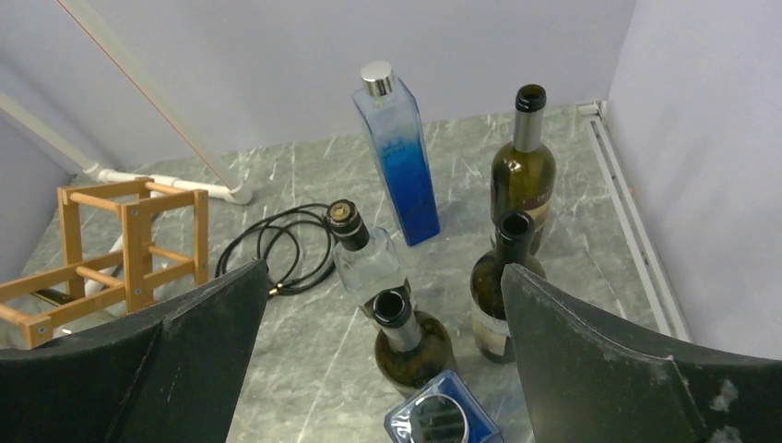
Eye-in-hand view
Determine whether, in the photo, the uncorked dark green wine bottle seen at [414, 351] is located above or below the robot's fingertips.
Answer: Below.
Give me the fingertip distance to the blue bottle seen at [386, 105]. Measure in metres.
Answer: 0.309m.
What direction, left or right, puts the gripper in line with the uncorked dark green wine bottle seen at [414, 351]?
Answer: Right.
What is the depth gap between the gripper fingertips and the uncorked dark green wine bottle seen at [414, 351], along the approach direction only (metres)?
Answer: 0.054m.
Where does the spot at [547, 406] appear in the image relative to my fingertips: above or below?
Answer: Below.
